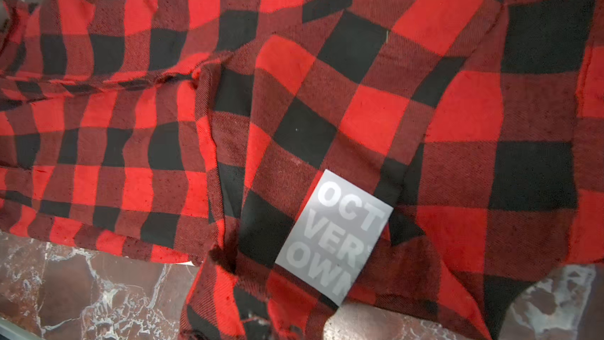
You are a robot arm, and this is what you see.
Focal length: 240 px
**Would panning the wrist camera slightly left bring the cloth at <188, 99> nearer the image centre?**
yes

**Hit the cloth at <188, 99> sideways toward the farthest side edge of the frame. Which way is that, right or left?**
right

